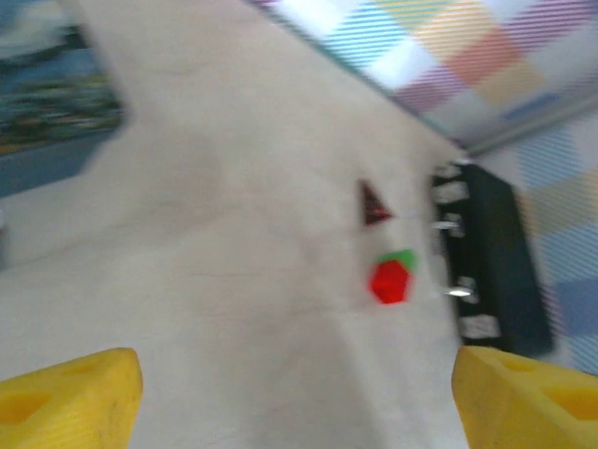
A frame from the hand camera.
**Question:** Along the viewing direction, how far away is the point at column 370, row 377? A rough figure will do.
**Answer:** By my estimate, the point at column 370, row 377 is 0.41 meters from the camera.

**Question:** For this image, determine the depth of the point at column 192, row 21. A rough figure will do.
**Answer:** Measured from the camera, the point at column 192, row 21 is 0.38 meters away.

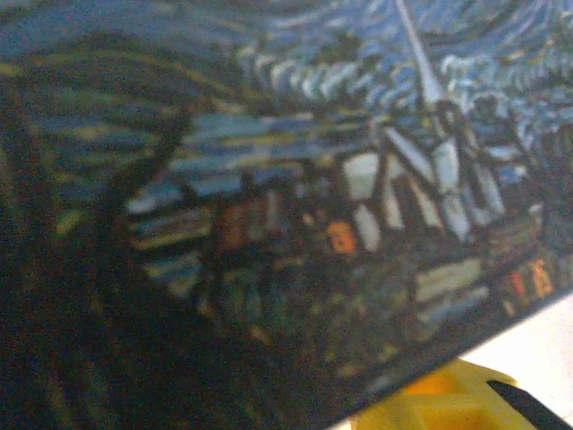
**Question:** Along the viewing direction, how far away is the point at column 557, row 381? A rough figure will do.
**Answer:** By my estimate, the point at column 557, row 381 is 0.14 meters from the camera.

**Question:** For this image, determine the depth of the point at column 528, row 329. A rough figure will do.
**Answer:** Measured from the camera, the point at column 528, row 329 is 0.14 meters away.

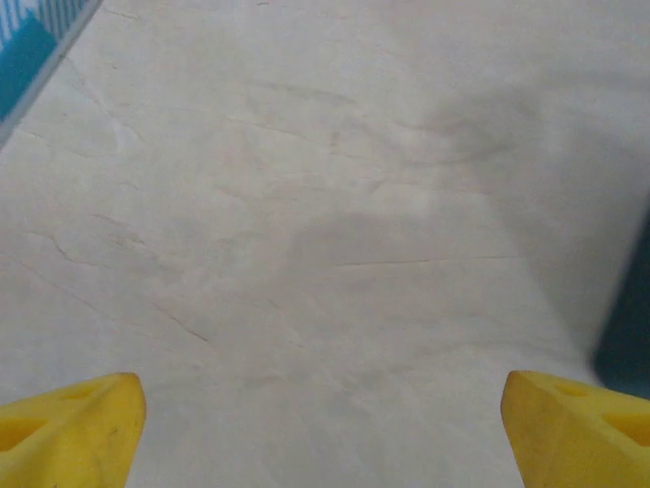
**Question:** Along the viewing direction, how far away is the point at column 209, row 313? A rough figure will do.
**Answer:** By my estimate, the point at column 209, row 313 is 0.22 meters from the camera.

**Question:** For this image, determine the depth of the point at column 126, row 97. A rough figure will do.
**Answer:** Measured from the camera, the point at column 126, row 97 is 0.28 meters away.

